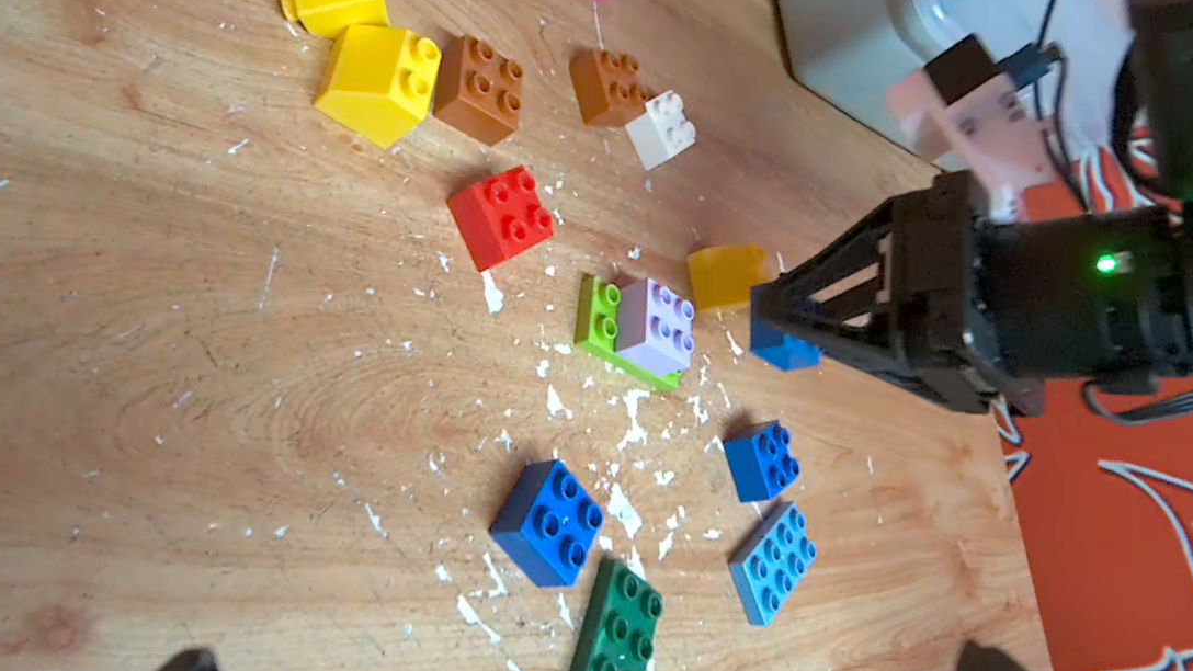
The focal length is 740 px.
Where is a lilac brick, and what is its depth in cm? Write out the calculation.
Position in the image: (654, 338)
Edge pixels: (652, 372), (660, 284)
Span in the image = sqrt((660 - 652)^2 + (372 - 284)^2) = 88 px
Actual span: about 3.9 cm
Distance = focal length * actual span / span in the image = 740 * 3.9 / 88 = 32.8 cm
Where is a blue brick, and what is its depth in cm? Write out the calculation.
Position in the image: (544, 530)
Edge pixels: (514, 486), (583, 562)
Span in the image = sqrt((583 - 514)^2 + (562 - 486)^2) = 103 px
Actual span: about 3.7 cm
Distance = focal length * actual span / span in the image = 740 * 3.7 / 103 = 26.6 cm
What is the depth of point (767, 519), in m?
0.407
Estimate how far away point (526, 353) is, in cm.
31.7
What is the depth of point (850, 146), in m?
0.642
